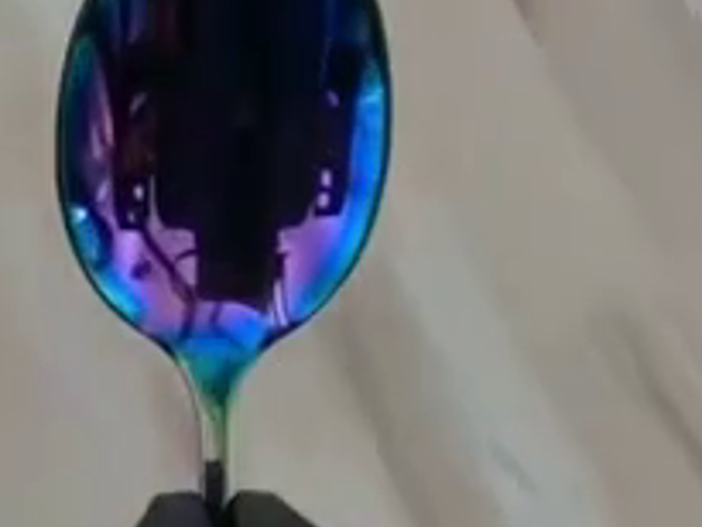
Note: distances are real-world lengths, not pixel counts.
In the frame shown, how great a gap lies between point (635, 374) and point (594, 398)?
13 mm

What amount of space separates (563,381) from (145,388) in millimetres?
105

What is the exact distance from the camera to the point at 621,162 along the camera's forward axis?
0.330 metres

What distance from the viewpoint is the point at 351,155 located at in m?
0.113

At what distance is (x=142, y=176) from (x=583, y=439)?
201 mm

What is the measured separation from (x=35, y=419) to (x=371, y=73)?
0.621 feet

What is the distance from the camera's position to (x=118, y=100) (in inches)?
4.33

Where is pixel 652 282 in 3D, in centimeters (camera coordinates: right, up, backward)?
(7.5, -0.6, -31.2)

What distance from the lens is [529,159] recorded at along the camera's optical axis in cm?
32.8

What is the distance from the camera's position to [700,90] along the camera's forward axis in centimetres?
34.5

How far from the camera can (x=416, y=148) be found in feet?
1.071

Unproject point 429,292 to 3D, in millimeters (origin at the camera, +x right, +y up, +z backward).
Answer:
(19, -8, -303)

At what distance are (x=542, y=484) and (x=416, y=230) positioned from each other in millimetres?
75

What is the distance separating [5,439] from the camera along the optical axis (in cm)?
27.0

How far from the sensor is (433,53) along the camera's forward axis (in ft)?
1.128

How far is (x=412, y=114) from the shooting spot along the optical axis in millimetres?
332

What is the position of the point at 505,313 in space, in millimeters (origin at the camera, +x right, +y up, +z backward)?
(38, -13, -303)
